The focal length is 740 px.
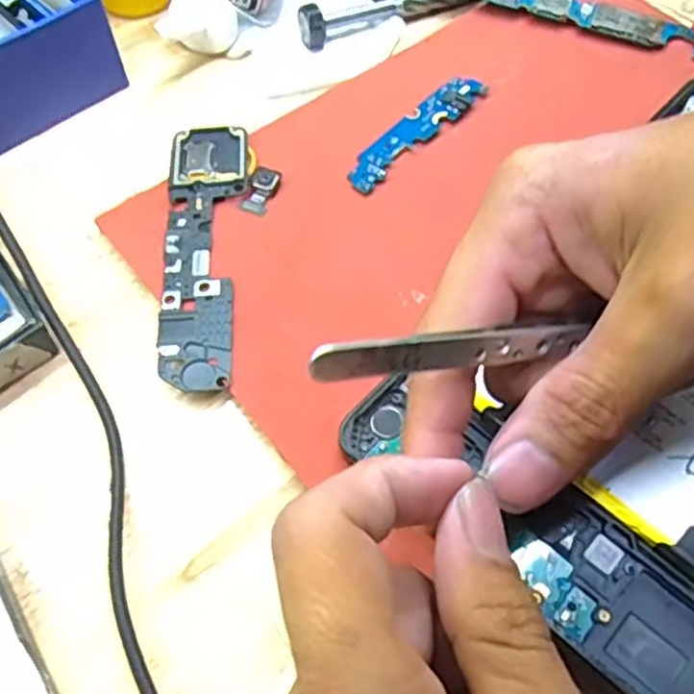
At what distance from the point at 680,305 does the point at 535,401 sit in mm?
39

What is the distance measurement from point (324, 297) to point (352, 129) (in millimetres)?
82

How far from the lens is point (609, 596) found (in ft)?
0.629

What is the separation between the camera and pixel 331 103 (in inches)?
11.63

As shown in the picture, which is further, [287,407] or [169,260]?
[169,260]

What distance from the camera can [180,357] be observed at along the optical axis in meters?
0.233

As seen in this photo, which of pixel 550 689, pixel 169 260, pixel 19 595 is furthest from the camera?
pixel 169 260

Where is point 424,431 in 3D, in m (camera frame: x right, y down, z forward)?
(0.019, 0.021, 0.180)

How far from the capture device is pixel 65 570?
0.684ft

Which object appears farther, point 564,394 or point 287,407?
point 287,407

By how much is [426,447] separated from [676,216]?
76 mm

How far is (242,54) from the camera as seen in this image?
1.047 feet

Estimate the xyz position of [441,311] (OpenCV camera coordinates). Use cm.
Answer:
(2.3, -0.9, 18.0)

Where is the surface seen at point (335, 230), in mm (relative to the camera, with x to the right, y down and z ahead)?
(-4, -41, 260)

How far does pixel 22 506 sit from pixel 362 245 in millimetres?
136

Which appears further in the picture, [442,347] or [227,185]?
[227,185]

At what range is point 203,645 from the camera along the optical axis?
200mm

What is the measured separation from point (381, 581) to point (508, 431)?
5.8 cm

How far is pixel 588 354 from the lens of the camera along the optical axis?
169 mm

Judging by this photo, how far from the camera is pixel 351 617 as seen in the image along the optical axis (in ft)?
0.413

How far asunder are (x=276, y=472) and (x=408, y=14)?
21.6cm

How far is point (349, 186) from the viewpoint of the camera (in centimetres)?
27.0

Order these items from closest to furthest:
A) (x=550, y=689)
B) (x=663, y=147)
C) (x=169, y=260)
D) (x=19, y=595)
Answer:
(x=550, y=689) < (x=663, y=147) < (x=19, y=595) < (x=169, y=260)
